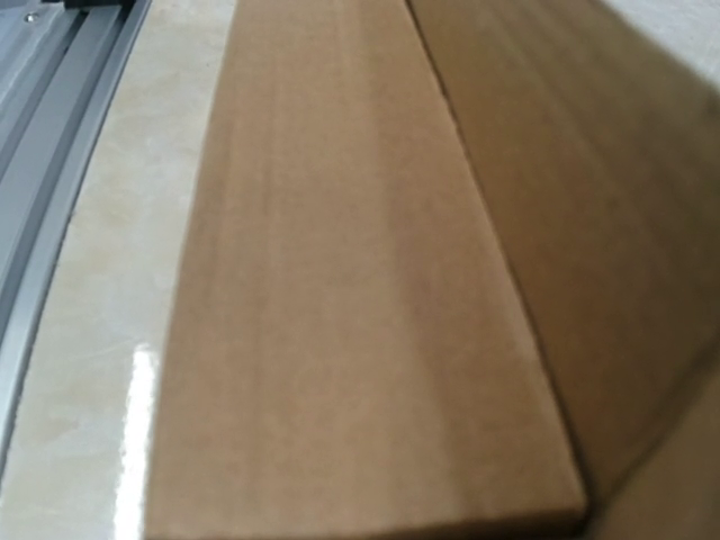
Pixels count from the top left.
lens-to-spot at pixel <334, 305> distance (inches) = 3.0
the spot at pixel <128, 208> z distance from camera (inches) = 9.1
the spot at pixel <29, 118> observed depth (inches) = 10.6
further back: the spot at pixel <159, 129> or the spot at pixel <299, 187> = spot at pixel <159, 129>
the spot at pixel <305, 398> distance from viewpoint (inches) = 2.6
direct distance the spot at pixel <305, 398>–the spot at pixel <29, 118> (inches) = 10.8
